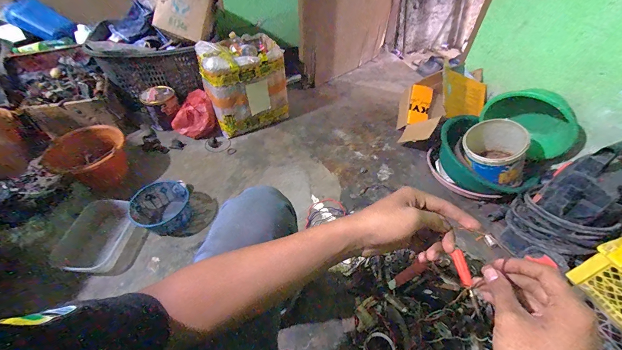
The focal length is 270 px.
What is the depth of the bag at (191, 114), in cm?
124.6
